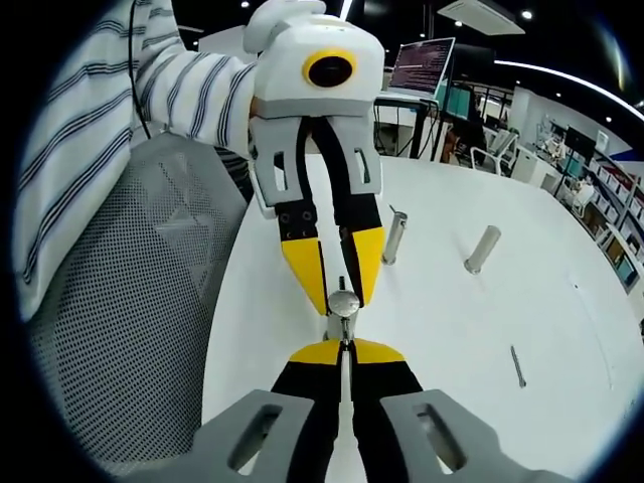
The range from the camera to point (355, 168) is 12.7 centimetres.
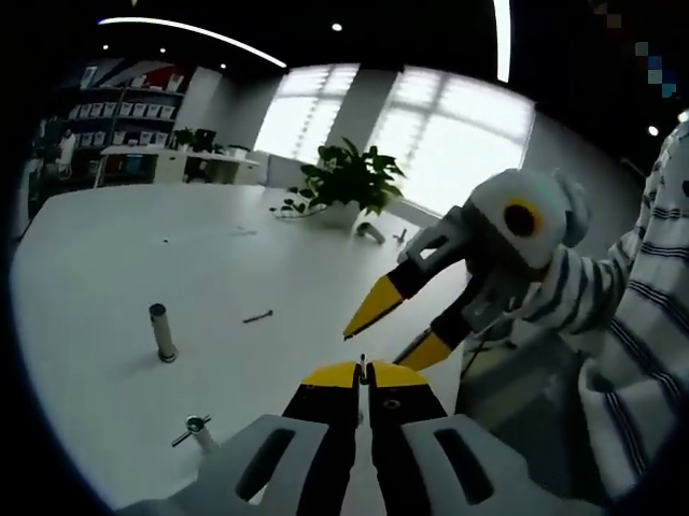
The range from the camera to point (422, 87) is 210.3 centimetres.
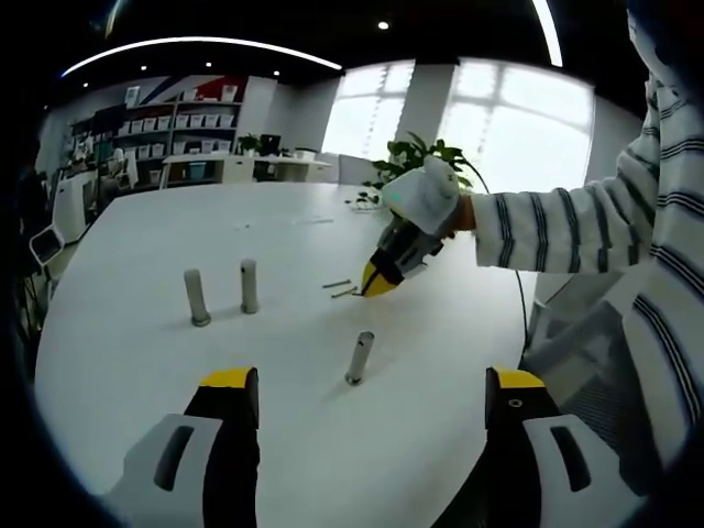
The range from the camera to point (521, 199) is 23.6 centimetres.
